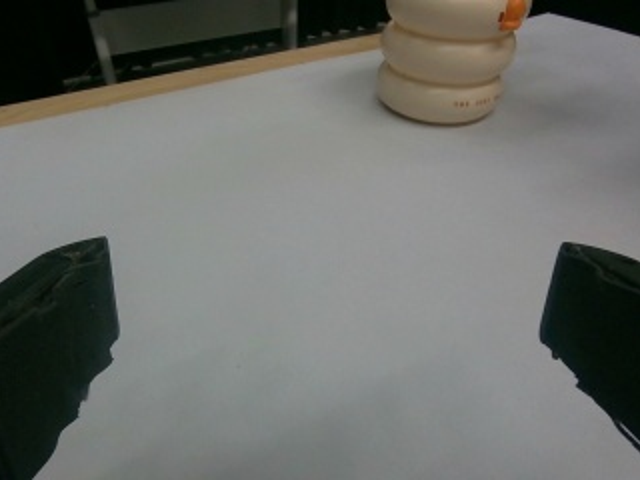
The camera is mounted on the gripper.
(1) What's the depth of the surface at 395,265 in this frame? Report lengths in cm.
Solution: The surface at 395,265 has a depth from the camera of 23.5cm.
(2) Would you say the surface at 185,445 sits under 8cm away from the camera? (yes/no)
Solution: No.
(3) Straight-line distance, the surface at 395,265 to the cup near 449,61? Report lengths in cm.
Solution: In the real scene, the surface at 395,265 and the cup near 449,61 are separated by 17.3cm, point to point.
